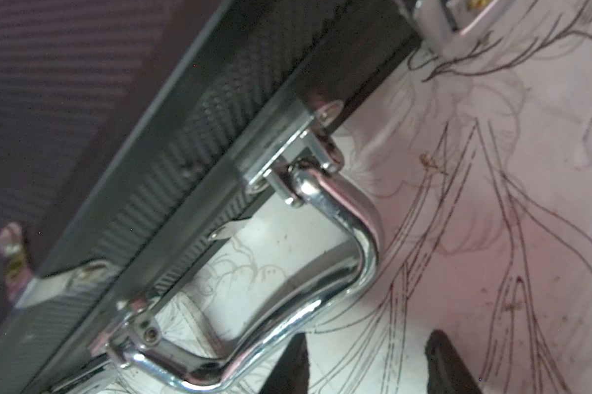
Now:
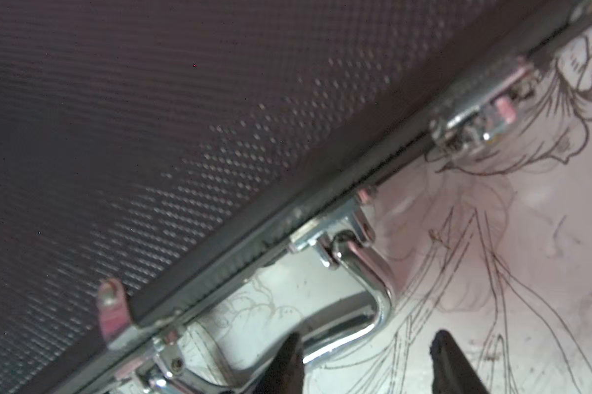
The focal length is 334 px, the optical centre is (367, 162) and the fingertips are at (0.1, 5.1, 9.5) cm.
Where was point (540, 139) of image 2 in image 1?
[556, 12]
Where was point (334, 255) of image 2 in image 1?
[295, 188]
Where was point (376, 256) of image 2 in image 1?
[356, 192]
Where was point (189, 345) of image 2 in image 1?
[178, 318]
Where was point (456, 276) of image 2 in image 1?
[457, 208]
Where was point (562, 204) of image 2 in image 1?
out of view
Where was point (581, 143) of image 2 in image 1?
out of view
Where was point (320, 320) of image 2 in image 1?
[304, 277]
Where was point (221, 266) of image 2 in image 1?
[134, 197]
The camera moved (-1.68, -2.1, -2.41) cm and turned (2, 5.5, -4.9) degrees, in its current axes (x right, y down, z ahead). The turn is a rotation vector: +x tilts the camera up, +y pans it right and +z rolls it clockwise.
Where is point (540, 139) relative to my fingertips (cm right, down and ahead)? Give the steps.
Match in image 1: (556, 12)
Lens distortion: small
Without the rotation = (556, 12) rotated by (-2, -5.5, 4.9) degrees = (524, 47)
Shift in y = 47 - 139 = -92 px
Pixels from centre = 47 - 162 = -115 px
Depth = (focal length × move down - pixels from centre × move ahead) / shift = (334 × (-2.1) - (-115) × (-2.41)) / (-92) = (-701.4 - 277.15) / (-92) = -978.55 / (-92) = 10.6 cm
Right of the camera = (x - centre x) × depth / focal length = (540 - 367) × 10.6 / 334 = 5.5 cm
Down from the camera = (y - centre y) × depth / focal length = (139 - 162) × 10.6 / 334 = -0.7 cm
From the fingertips = (right, down, depth) - fingertips = (5.5, -0.7, 10.6) - (0.1, 5.1, 9.5) = (5.4, -5.8, 1.1) cm
Would the fingertips close on that exact spot? no
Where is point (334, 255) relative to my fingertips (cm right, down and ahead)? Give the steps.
Match in image 1: (295, 188)
Lens distortion: small
Without the rotation = (295, 188) rotated by (-2, -5.5, 4.9) degrees = (258, 193)
Shift in x = 258 - 334 = -76 px
Pixels from centre = 258 - 367 = -109 px
Depth = (focal length × move right - pixels from centre × move ahead) / shift = (334 × (-1.68) - (-109) × (-2.41)) / (-76) = (-561.12 - 262.69) / (-76) = -823.81 / (-76) = 10.8 cm
Right of the camera ≈ -1.1 cm
Down from the camera ≈ 2.8 cm
From the fingertips = (right, down, depth) - fingertips = (-1.1, 2.8, 10.8) - (0.1, 5.1, 9.5) = (-1.2, -2.3, 1.3) cm
Would the fingertips close on that exact spot? no
